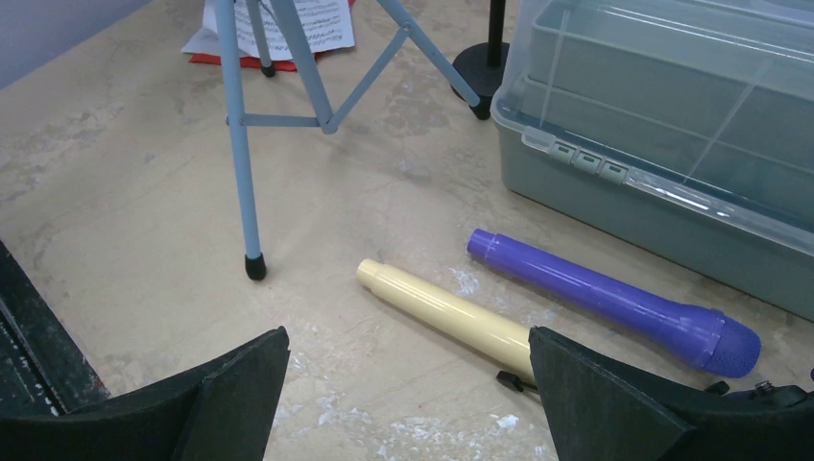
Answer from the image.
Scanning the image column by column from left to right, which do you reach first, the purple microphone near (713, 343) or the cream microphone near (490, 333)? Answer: The cream microphone
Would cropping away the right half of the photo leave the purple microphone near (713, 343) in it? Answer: No
